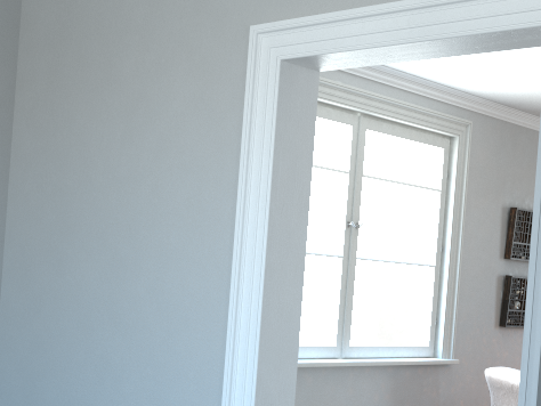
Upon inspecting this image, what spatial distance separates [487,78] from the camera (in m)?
7.12

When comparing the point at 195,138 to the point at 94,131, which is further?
the point at 94,131

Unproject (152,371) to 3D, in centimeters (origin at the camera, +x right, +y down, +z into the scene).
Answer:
(-47, 67, 397)

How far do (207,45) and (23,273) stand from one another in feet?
4.75

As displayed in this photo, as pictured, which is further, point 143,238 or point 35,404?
point 35,404

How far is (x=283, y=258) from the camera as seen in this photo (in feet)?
12.1

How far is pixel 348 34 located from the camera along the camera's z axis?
3483mm

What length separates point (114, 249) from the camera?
4.19 metres

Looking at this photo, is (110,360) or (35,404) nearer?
(110,360)

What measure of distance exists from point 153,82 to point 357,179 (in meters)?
2.97

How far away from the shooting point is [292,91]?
147 inches

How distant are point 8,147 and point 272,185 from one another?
1673 millimetres

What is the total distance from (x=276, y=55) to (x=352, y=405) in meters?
3.70

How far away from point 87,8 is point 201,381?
1.76 metres

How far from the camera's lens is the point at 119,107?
14.0ft

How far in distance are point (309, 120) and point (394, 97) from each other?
3.43 meters

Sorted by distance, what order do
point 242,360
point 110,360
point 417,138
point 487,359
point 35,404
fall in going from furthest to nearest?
point 487,359 → point 417,138 → point 35,404 → point 110,360 → point 242,360

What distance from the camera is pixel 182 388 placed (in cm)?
385

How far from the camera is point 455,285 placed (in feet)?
25.4

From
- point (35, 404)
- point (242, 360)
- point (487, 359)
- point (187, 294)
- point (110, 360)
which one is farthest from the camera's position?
point (487, 359)

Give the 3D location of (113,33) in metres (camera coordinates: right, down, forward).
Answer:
(-0.67, -0.72, 4.33)

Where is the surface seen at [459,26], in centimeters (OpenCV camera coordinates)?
(57, -53, 321)

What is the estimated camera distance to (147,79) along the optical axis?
416 centimetres
